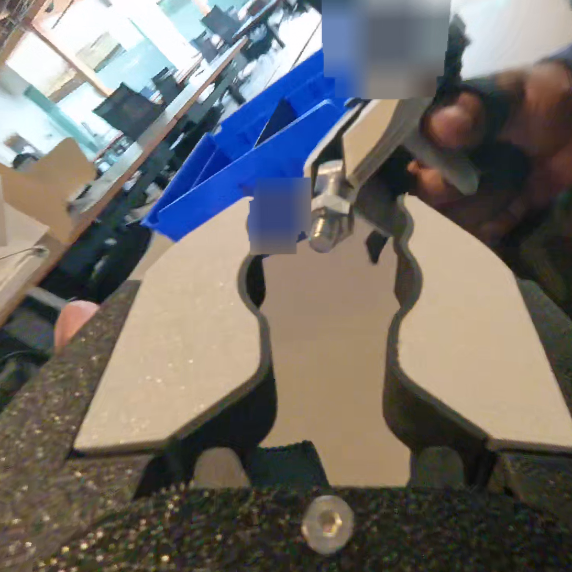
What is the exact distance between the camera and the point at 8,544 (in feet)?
0.192

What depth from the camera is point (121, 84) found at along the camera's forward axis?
321.5cm

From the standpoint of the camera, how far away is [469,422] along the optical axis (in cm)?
6.4

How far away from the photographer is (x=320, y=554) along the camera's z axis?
50mm

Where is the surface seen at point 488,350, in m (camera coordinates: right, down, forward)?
(0.037, 0.011, 0.073)

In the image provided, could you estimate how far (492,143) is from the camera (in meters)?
0.188

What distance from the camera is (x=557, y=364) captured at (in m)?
0.070

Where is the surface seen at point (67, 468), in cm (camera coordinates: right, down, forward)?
(-2.9, 2.4, 6.5)

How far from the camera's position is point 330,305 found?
342mm

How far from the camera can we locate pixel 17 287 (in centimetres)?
46.4

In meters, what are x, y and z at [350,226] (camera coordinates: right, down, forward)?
(0.024, -0.022, 0.146)

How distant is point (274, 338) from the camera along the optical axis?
0.368 m
